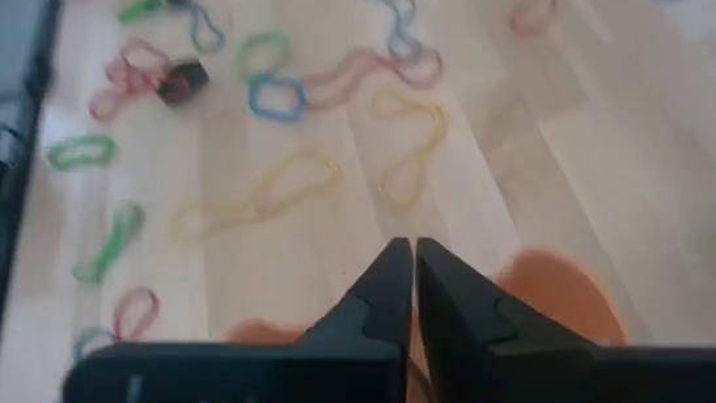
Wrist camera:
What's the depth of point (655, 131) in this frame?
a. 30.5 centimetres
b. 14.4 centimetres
a
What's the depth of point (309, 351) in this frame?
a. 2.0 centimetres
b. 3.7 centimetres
b
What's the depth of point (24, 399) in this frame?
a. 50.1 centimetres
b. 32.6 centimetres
b
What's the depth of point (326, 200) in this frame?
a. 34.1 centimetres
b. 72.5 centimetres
a
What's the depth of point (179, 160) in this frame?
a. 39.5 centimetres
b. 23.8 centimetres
a
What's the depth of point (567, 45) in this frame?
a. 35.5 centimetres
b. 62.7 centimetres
a
